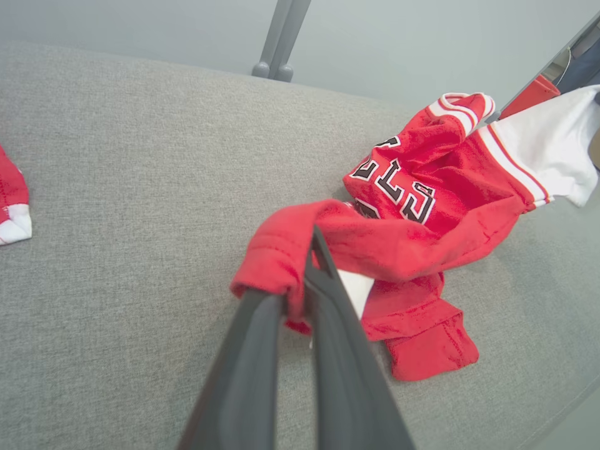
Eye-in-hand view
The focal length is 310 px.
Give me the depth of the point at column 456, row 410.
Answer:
It's 25.0 cm away.
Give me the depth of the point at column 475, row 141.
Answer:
It's 29.1 cm away.
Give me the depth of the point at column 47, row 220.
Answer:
It's 19.0 cm away.
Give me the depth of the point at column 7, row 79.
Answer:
It's 24.2 cm away.
